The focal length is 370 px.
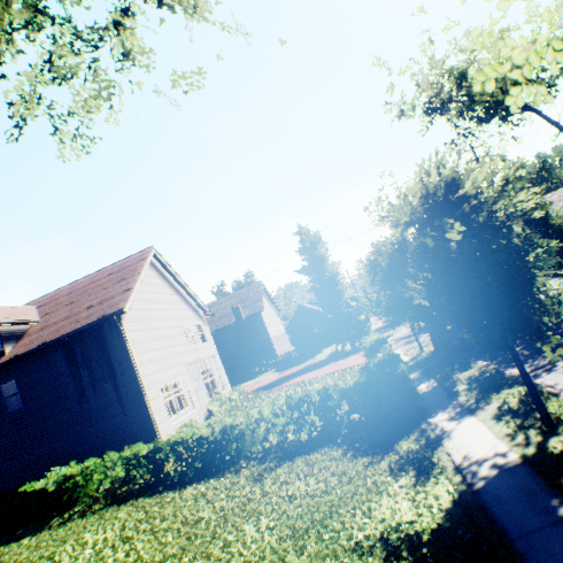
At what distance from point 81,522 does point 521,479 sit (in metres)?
13.0

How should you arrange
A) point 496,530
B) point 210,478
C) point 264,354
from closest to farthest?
1. point 496,530
2. point 210,478
3. point 264,354

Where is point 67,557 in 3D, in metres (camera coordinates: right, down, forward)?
(-5.39, 7.02, 10.06)

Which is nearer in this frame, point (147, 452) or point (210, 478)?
point (210, 478)

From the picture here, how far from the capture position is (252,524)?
8.48 meters

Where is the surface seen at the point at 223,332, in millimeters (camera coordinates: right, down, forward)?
(-7059, 6348, 46991)

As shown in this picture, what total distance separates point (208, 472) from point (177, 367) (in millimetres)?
9593

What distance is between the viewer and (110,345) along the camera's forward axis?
1886 centimetres

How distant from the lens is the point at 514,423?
8339mm

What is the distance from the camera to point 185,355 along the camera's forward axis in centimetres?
2346

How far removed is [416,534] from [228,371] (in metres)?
41.8

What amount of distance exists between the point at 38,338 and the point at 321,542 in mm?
18768

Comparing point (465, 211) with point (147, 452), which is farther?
point (147, 452)

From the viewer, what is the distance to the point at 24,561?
35.3 ft

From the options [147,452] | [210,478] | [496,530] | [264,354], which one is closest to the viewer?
[496,530]

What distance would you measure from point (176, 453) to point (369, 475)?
25.3 ft

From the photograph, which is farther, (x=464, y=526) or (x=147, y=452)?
(x=147, y=452)

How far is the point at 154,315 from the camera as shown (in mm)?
21970

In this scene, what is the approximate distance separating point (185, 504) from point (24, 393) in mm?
13297

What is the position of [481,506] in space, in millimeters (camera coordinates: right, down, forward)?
(3451, 3844, 6162)

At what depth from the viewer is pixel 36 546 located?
38.9ft

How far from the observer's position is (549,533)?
4.96 metres

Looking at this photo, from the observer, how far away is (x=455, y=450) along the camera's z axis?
8.39m
